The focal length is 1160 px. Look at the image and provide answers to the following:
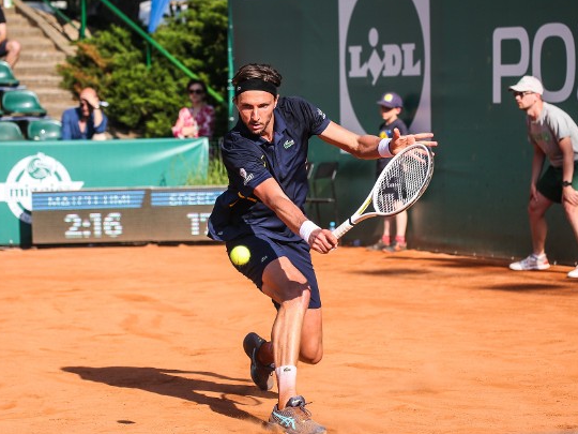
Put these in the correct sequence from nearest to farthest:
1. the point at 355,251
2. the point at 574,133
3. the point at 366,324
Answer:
the point at 366,324, the point at 574,133, the point at 355,251

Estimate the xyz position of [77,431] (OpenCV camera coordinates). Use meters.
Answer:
(-1.07, 1.09, 5.88)

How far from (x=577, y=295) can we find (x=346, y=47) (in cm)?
535

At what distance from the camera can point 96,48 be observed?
1998 cm

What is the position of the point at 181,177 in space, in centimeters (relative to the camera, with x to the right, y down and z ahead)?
(-139, -51, 1498)

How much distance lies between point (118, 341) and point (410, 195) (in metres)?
3.50

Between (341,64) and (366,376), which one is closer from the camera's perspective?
(366,376)

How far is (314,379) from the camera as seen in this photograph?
23.2 ft

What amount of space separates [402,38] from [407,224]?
7.17 ft

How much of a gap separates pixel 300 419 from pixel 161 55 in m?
15.0

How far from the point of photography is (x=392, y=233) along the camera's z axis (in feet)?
45.6

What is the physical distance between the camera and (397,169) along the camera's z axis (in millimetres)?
5876

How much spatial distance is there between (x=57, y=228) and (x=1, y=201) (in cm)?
79

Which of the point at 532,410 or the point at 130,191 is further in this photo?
the point at 130,191

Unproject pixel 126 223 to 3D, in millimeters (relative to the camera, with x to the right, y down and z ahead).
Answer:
(-2012, 80, 14359)

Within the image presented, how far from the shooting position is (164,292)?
10.8 m

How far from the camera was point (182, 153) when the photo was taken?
49.5ft

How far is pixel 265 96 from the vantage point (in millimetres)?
5684

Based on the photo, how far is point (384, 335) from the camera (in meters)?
8.43

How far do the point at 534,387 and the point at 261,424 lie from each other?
1742 mm

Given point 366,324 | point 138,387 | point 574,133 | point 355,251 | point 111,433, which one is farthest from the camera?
point 355,251

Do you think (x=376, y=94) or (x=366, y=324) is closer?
(x=366, y=324)

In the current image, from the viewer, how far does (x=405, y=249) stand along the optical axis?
13691 millimetres
